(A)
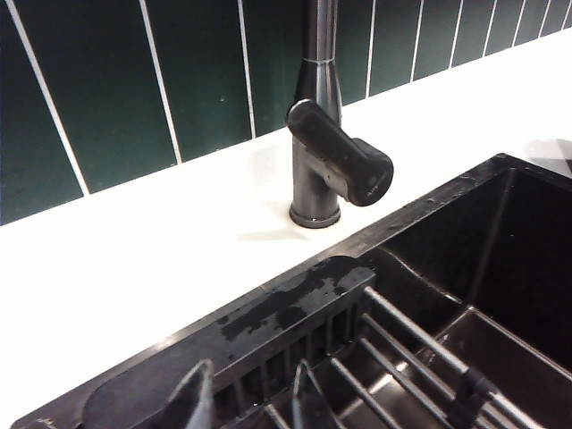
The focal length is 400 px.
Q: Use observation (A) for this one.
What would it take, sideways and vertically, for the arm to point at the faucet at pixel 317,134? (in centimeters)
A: 2.2 cm to the right, 0.5 cm up
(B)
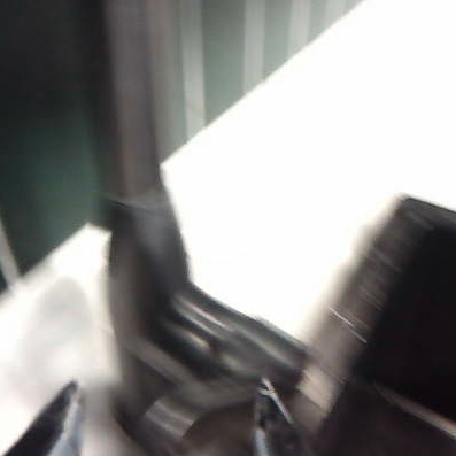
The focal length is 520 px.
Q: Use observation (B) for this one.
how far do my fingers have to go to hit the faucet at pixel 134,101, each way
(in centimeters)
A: 1.7 cm to the left, 2.7 cm up, 8.6 cm forward
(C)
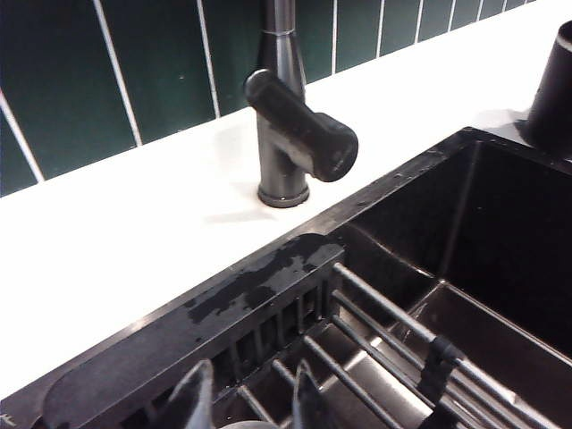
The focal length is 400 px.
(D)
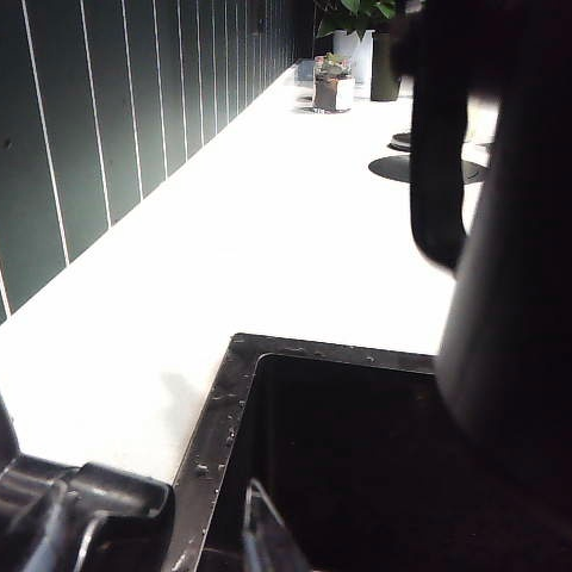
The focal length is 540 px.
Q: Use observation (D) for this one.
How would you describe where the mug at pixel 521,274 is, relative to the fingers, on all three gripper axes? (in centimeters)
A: 6.3 cm to the right, 3.5 cm up, 2.0 cm forward
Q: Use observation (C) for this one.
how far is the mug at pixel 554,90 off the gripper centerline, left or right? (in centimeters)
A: 26.9 cm to the right
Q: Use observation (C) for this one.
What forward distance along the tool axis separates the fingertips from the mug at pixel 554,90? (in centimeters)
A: 35.9 cm
